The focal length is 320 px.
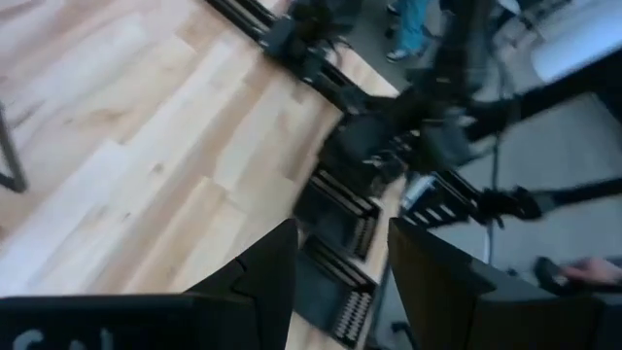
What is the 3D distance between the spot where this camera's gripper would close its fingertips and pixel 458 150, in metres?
0.354

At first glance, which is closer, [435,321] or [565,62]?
[435,321]

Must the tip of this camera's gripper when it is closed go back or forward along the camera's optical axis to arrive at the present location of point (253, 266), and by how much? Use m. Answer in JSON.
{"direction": "back", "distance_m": 0.040}

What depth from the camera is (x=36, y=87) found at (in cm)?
39.6

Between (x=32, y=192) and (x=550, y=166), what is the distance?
397.2 cm

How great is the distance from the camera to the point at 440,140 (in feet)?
1.350

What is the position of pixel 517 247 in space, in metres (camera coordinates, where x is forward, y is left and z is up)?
(2.414, -1.573, -0.534)

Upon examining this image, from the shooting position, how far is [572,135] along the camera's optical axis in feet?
12.606

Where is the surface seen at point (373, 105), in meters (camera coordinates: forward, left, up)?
(0.504, -0.095, 0.116)

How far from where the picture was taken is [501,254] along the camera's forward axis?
2.275 m

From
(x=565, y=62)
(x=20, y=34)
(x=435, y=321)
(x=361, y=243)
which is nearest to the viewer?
(x=435, y=321)

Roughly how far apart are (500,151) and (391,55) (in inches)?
50.72

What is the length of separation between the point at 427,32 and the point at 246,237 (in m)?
2.593

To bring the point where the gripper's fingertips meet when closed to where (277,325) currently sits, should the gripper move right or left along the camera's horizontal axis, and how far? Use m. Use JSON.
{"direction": "left", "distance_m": 0.019}

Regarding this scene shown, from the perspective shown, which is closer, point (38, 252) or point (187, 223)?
point (38, 252)

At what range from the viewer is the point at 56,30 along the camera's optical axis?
431 millimetres

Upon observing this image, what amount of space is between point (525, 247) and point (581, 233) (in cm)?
112.9

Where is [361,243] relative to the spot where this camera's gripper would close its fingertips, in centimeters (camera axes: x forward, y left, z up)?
(46.5, -7.5, -10.0)

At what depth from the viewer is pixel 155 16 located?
51.9cm

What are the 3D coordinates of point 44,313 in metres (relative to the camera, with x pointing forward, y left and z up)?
(0.036, 0.031, -0.015)

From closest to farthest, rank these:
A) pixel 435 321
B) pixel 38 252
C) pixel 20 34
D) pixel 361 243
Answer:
pixel 435 321
pixel 38 252
pixel 20 34
pixel 361 243

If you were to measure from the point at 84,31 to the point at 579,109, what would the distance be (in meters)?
5.611

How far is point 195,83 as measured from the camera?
516 millimetres

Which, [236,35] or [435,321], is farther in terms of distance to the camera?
[236,35]

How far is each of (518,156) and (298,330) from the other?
3148mm

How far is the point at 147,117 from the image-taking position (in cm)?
45.7

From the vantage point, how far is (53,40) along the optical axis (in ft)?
1.394
